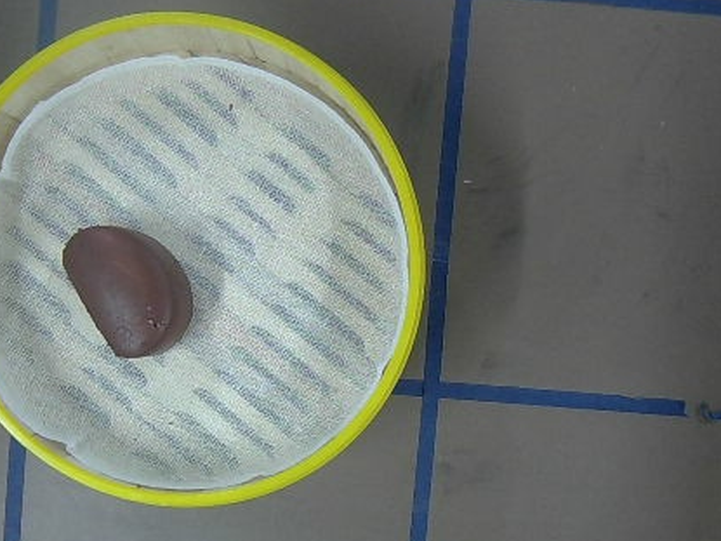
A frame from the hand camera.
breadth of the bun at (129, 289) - 46 millimeters
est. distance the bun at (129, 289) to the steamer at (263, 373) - 79 millimeters
